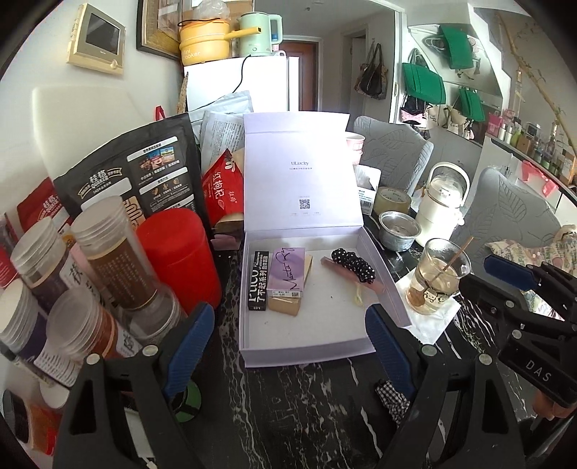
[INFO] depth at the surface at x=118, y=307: 0.18 m.
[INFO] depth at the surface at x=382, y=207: 0.53 m.
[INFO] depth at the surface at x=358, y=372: 0.25 m.
